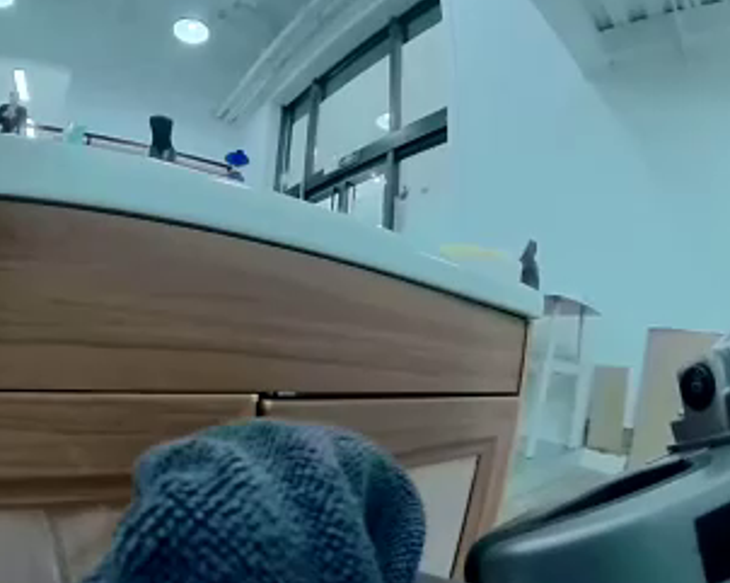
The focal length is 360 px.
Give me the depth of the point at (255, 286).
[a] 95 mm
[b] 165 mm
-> b
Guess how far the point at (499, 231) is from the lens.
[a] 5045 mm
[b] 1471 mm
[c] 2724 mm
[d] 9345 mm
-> c
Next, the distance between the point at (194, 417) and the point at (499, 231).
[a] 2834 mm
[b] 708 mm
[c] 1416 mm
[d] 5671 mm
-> a
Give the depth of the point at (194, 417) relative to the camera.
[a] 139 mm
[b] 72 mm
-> a
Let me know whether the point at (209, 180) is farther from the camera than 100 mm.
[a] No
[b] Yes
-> b
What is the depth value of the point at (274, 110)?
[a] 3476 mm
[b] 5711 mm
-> b
